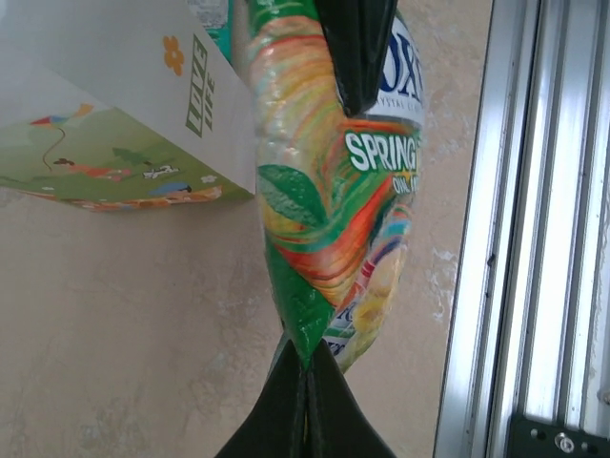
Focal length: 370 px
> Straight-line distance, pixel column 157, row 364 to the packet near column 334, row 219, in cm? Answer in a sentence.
The straight-line distance between pixel column 157, row 364 and the packet near column 334, row 219 is 38.0 centimetres.
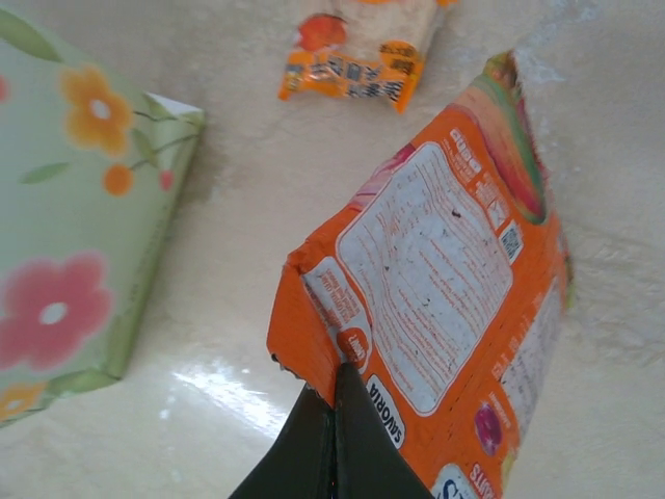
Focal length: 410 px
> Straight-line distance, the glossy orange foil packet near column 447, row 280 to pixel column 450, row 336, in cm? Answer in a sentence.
The straight-line distance between the glossy orange foil packet near column 447, row 280 and pixel column 450, row 336 is 1.7 centimetres.
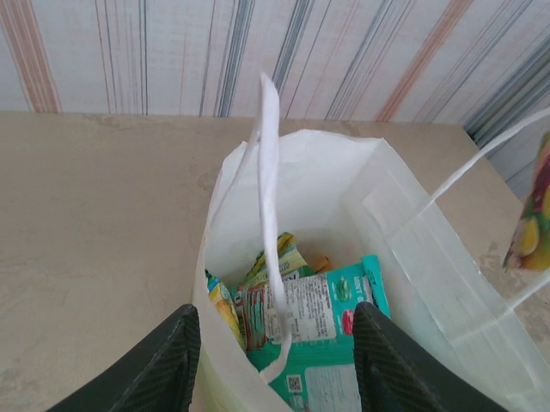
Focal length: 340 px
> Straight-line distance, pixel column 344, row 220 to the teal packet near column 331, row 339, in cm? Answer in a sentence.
The straight-line distance between pixel column 344, row 220 and the teal packet near column 331, row 339 is 10.4 centimetres.
